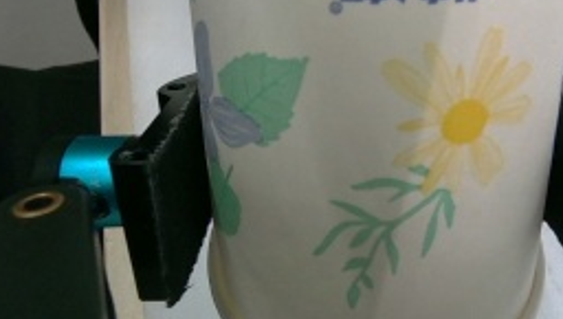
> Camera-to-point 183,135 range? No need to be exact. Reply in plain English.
It's roughly 90 millimeters from the lens.
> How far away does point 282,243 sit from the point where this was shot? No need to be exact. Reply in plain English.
Maybe 81 millimeters.
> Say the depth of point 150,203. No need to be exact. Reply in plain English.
About 80 millimeters.
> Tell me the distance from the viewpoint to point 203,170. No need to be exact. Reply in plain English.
Depth: 98 millimeters.
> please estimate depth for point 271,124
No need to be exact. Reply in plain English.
Close to 73 millimeters.
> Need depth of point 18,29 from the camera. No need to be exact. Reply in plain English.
Looks like 1078 millimeters.
